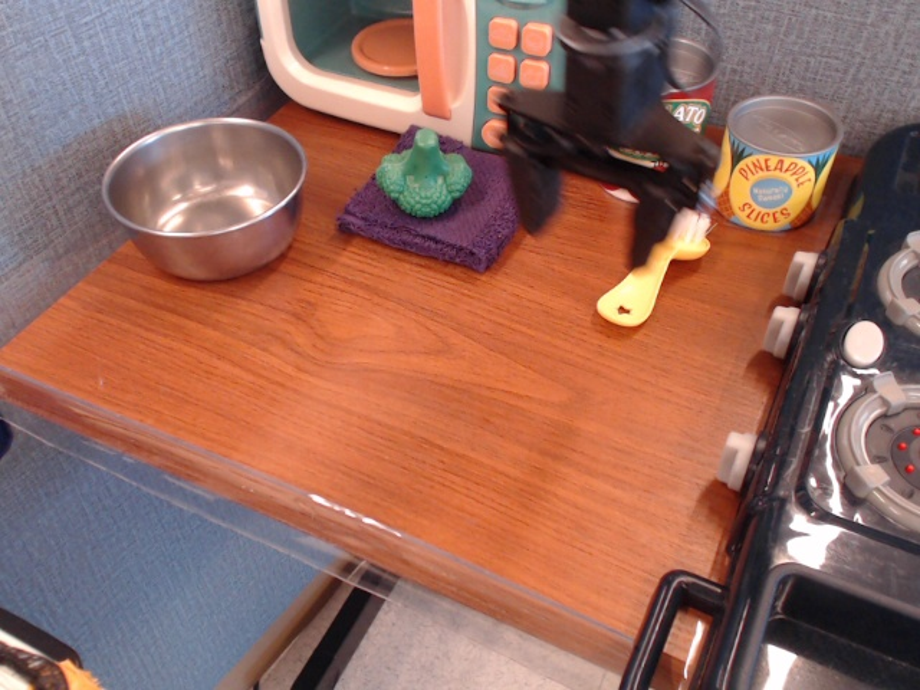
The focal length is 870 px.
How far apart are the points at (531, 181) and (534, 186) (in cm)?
0.5
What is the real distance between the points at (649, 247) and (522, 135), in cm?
7.5
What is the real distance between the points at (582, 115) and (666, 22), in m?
0.049
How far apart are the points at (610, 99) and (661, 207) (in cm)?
5.0
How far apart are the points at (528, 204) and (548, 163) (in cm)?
2.2
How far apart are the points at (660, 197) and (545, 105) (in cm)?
6.5
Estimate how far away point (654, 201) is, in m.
0.359
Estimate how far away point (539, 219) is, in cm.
41.7
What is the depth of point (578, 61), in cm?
33.8
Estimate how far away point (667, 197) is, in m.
0.356
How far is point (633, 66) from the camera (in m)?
0.340
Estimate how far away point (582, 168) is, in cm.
38.3
